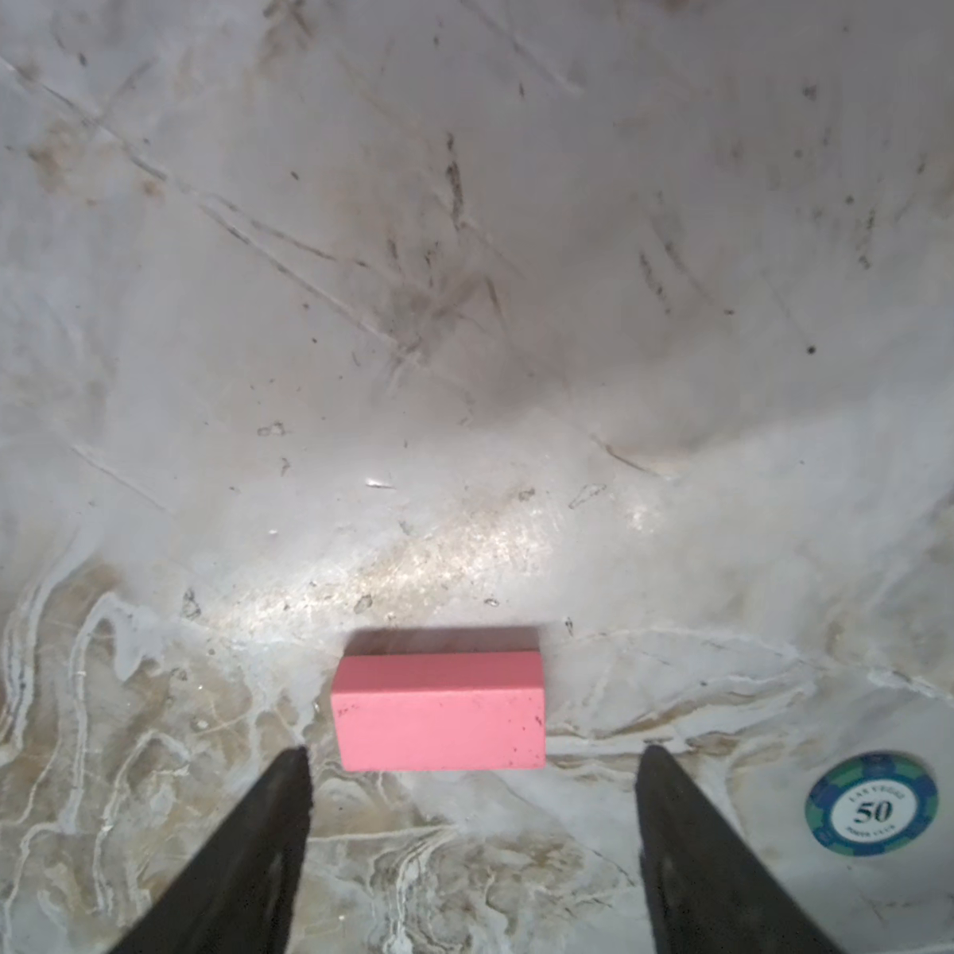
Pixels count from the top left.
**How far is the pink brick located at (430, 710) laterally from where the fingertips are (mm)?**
Left: 13 millimetres.

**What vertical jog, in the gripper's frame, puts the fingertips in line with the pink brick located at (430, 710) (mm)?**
Down: 34 millimetres.

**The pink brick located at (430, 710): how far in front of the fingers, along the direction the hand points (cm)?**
4.3 centimetres.

